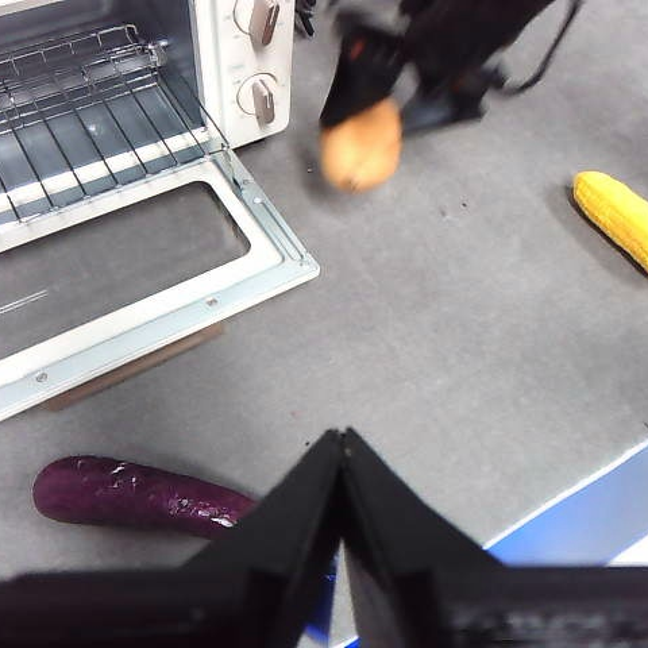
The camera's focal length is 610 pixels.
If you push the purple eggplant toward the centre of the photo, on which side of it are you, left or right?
Left.
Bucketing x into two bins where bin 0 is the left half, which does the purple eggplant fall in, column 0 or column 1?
Column 0.
